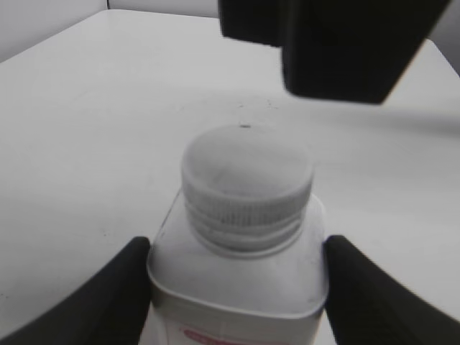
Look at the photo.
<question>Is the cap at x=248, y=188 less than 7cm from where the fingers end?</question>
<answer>yes</answer>
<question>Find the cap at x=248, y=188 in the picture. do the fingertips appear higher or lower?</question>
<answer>lower</answer>
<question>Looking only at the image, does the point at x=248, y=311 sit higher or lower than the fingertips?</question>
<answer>lower</answer>
